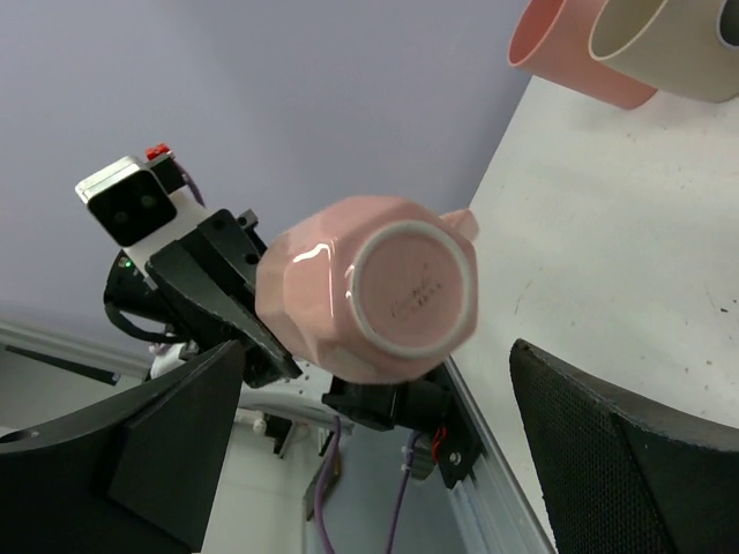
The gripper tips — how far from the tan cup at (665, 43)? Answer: 30.1 cm.
